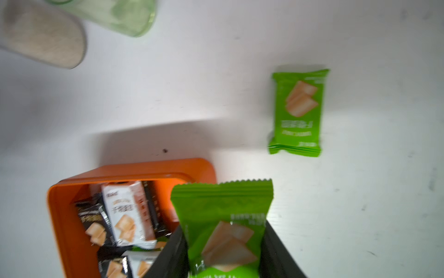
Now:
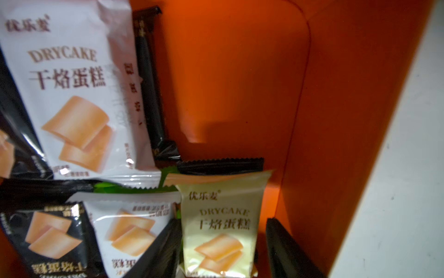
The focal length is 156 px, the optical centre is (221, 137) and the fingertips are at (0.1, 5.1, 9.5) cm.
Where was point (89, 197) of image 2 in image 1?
[130, 253]
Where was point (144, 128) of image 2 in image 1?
[149, 221]
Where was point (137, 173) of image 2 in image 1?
[146, 242]
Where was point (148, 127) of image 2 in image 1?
[151, 220]
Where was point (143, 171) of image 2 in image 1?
[148, 240]
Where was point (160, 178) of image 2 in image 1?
[156, 243]
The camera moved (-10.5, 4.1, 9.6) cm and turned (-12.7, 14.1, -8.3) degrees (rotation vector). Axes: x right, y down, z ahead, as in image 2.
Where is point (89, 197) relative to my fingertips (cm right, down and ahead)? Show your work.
Same point in image 1: (130, 253)
Lens distortion: small, but non-square pixels can throw off triangulation
Depth by eye ≈ 8.2 cm
Right of the camera ≈ -7.0 cm
Down from the camera ≈ 2.9 cm
Offset = (right, down, depth) - fingertips = (-7.0, 2.9, 8.2) - (0.1, 5.1, 9.5) = (-7.1, -2.2, -1.3) cm
If I closed now, would that point be between the fingertips? no
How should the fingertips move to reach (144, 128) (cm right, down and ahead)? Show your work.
Same point in image 1: (149, 221)
Lens distortion: small
Corrected for the turn = (149, 221) rotated by (12.7, -14.1, 8.3) degrees = (94, 176)
Parallax in x = 94 - 144 = -50 px
Pixels from centre = 94 - 221 = -127 px
Depth = (focal length × move right - pixels from centre × move ahead) / parallax = (156 × (-10.5) - (-127) × 9.6) / (-50) = (-1638 - (-1219.2)) / (-50) = -418.8 / (-50) = 8.4 cm
Right of the camera = (x - centre x) × depth / focal length = (144 - 221) × 8.4 / 156 = -4.1 cm
Down from the camera = (y - centre y) × depth / focal length = (128 - 137) × 8.4 / 156 = -0.5 cm
Offset = (right, down, depth) - fingertips = (-4.1, -0.5, 8.4) - (0.1, 5.1, 9.5) = (-4.2, -5.6, -1.1) cm
If I closed now, would that point be between the fingertips? no
